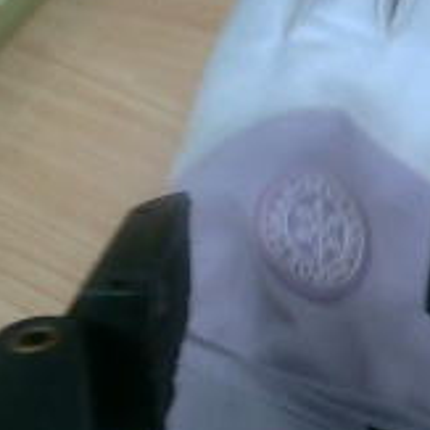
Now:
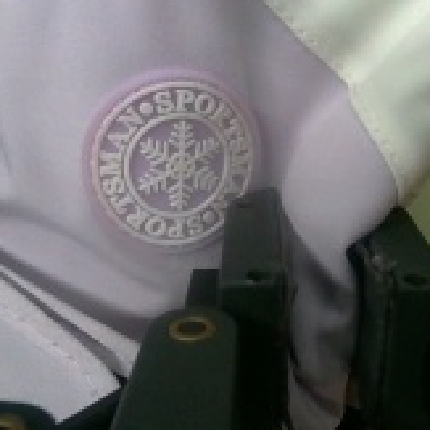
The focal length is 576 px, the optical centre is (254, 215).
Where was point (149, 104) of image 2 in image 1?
moved
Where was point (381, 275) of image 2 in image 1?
on the gripper
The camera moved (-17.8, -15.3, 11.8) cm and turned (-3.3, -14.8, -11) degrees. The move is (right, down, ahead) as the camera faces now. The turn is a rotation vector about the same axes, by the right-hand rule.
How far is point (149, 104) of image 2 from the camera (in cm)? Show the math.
In image 1: it moved, so can't triangulate
Depth by eye: about 8.4 cm
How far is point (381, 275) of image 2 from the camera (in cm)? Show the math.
In image 1: it moves with the camera, so can't triangulate
Depth by eye: about 8.1 cm
